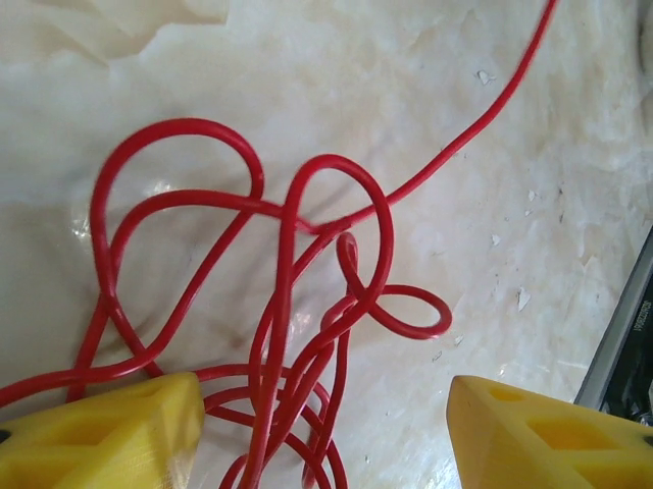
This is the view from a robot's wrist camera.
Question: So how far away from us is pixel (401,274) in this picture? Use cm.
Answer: Approximately 15.1 cm.

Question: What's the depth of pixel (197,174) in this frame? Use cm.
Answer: Approximately 10.1 cm.

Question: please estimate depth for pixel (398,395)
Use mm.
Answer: Approximately 149 mm.

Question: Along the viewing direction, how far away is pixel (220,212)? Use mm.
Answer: Approximately 105 mm.

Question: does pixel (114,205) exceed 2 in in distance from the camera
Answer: Yes.

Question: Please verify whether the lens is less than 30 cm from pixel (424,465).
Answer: Yes.

